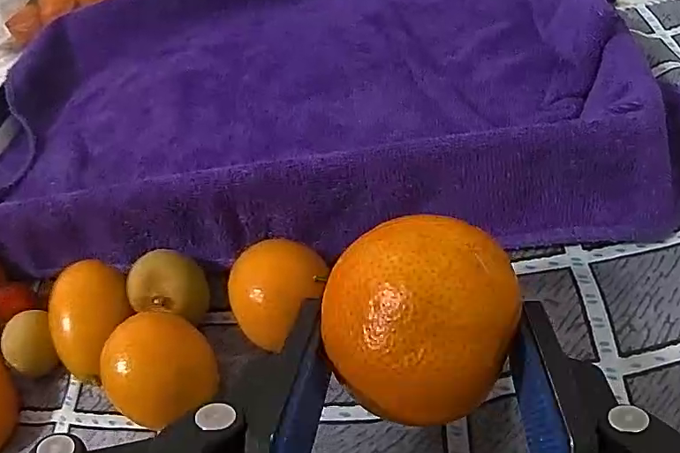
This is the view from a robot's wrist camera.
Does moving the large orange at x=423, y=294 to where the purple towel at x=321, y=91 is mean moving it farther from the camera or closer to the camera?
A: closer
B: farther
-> B
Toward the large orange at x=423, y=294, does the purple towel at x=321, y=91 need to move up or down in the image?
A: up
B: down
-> B
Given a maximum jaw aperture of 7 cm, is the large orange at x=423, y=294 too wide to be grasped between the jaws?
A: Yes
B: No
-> B
